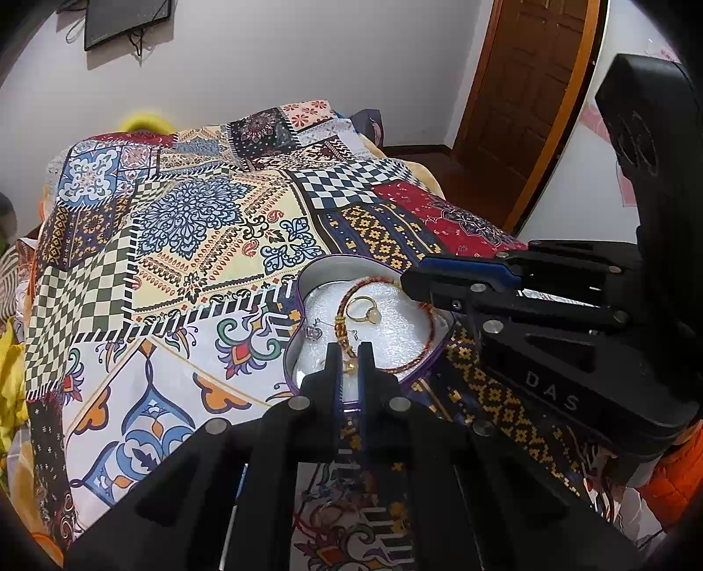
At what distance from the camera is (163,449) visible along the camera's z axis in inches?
4.11

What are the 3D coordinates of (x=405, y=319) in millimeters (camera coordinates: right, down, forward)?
(33, 22, 163)

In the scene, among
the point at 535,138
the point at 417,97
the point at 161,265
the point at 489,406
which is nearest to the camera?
the point at 489,406

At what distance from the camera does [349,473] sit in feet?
0.407

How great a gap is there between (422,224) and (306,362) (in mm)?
175

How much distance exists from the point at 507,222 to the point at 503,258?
1207 millimetres

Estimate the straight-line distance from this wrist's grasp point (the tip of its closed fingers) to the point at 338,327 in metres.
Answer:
0.028

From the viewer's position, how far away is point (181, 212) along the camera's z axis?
0.222 meters

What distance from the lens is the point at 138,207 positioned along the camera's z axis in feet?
0.932

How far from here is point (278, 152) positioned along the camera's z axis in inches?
21.10

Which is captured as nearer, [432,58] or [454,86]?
[432,58]

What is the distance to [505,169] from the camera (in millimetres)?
1534

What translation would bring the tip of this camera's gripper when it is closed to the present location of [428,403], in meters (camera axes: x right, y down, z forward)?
(0.046, 0.039, 0.018)

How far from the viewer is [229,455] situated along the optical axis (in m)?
0.057

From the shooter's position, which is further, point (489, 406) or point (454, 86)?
point (454, 86)

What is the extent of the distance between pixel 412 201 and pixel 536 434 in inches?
10.26

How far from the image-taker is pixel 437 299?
122mm

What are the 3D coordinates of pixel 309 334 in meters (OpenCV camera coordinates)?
(-0.026, 0.030, 0.157)

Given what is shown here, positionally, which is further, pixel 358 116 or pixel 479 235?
pixel 358 116

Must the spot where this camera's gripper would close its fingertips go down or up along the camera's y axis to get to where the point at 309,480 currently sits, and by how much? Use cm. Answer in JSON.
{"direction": "down", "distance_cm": 7.5}

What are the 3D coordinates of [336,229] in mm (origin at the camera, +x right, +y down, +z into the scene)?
(-15, -50, 245)

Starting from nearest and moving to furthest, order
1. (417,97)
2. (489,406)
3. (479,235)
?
(489,406) < (479,235) < (417,97)

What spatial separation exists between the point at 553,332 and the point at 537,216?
1.213 metres

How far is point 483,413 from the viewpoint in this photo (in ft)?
0.464

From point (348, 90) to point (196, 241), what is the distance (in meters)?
1.473

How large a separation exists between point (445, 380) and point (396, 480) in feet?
0.232

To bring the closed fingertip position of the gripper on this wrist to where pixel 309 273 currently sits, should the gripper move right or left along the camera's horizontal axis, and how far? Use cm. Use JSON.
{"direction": "left", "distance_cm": 2.8}
